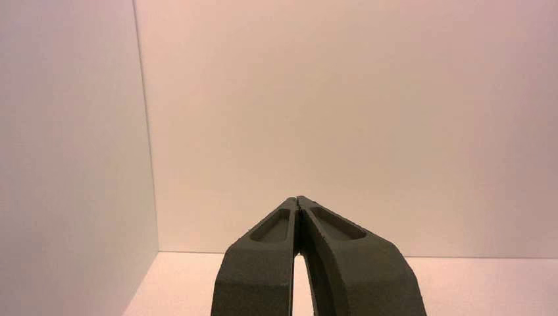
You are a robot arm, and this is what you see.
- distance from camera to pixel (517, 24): 20.5in
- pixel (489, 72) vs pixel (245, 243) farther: pixel (489, 72)
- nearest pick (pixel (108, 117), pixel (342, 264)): pixel (342, 264)
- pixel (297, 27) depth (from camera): 20.4in
